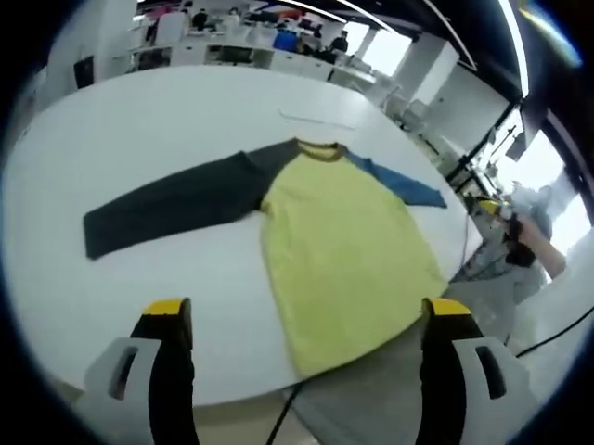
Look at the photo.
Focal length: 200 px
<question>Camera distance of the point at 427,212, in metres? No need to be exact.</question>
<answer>0.49</answer>
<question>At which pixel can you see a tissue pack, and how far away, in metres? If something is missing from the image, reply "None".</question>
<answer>None</answer>
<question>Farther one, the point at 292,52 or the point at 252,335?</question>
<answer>point at 292,52</answer>
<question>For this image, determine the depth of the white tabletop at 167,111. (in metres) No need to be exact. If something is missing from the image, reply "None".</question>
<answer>0.37</answer>
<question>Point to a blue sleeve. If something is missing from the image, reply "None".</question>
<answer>408,184</answer>
